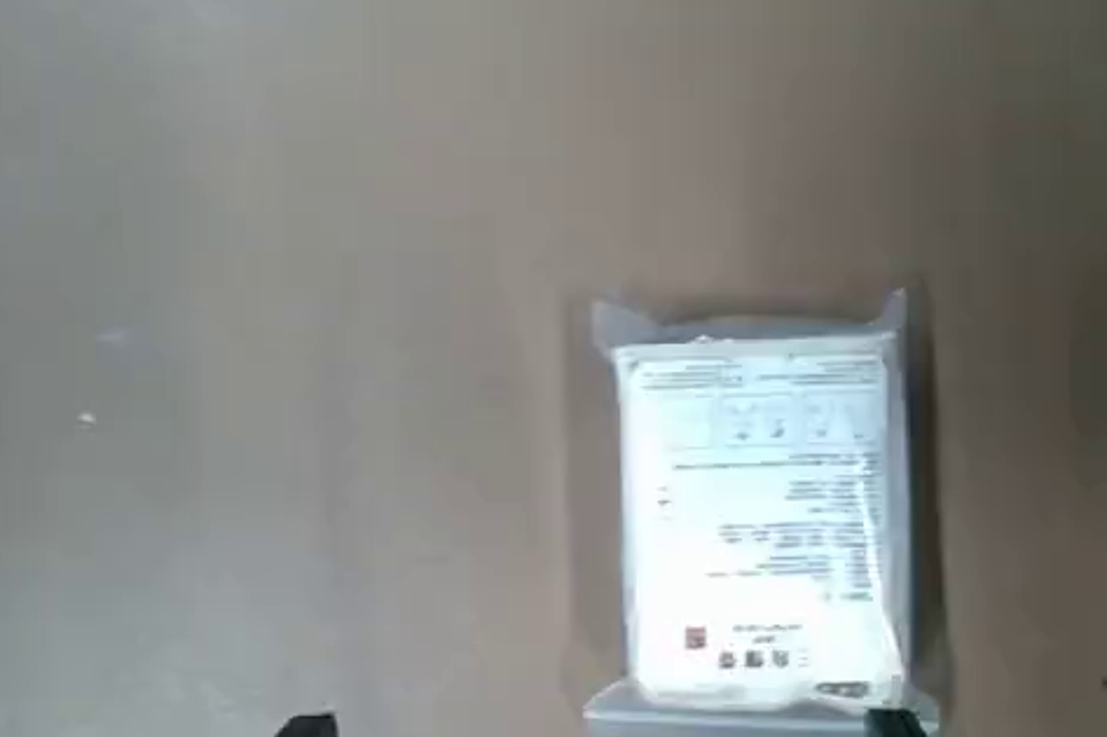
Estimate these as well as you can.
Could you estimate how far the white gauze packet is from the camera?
23.1 cm

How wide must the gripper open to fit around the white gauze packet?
7.2 cm

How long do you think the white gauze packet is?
10.3 cm

